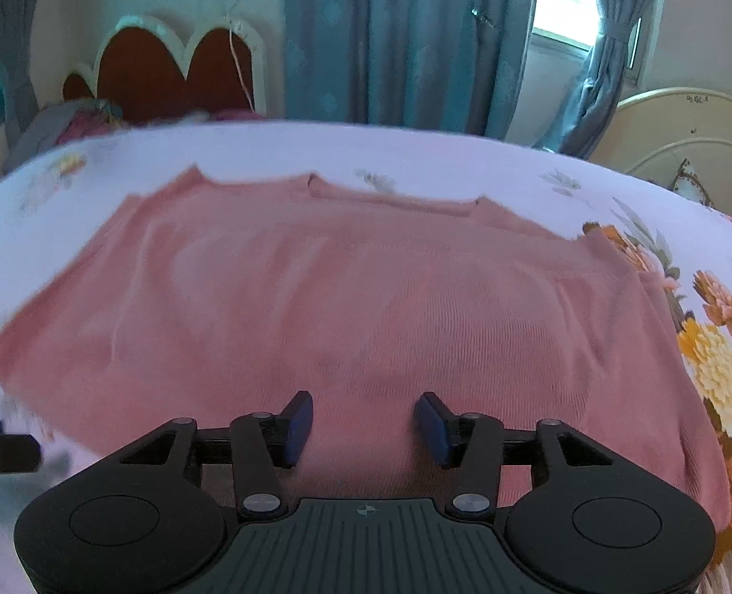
Q: The point at (175, 52) — depth in cm? Round it. Answer in JSON.
A: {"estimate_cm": 110}
Q: Which sits closer to the camera, the point at (234, 185) or the point at (594, 153), in this frame? Answer in JSON.
A: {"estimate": "point at (234, 185)"}
Q: Pick the nearer of the point at (163, 151) and the point at (315, 224). Answer in JSON.
A: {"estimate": "point at (315, 224)"}
Q: So how far away from us is the point at (317, 176) in this picture in cm? Round it. Answer in JSON.
A: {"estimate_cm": 35}
